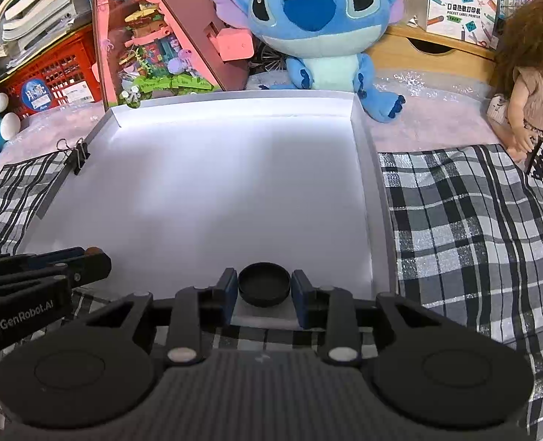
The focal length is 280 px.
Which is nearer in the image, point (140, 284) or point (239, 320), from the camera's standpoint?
point (239, 320)

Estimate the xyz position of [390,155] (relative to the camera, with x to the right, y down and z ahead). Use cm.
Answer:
(11.4, -6.1, 24.3)

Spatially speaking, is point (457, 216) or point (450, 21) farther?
point (450, 21)

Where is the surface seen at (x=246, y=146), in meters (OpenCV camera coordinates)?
(-0.024, -0.071, 0.258)

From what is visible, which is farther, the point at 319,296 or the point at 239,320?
the point at 239,320

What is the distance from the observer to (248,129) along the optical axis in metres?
0.27

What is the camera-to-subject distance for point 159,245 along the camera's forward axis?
0.20m

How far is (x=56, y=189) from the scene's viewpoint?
22.1 centimetres

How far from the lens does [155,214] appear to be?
0.22 meters

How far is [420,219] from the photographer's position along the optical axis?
0.20 m

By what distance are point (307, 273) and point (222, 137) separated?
0.16 meters

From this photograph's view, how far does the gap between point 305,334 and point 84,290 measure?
176mm

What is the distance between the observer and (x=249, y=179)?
234 millimetres

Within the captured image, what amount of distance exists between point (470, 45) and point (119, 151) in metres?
0.49

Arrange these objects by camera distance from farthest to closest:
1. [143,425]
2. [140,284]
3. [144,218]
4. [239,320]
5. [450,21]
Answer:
1. [450,21]
2. [144,218]
3. [140,284]
4. [239,320]
5. [143,425]

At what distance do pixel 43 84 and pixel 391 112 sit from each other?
57.3 cm

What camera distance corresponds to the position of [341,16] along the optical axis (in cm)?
18.9

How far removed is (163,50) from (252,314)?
28.2cm

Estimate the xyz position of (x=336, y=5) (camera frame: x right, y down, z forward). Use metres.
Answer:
(0.058, -0.184, 0.180)

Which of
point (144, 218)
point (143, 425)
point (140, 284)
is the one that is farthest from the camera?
point (144, 218)

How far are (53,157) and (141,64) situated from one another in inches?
7.24

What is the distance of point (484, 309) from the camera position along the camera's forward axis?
147mm

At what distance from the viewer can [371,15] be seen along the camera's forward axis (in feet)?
0.63
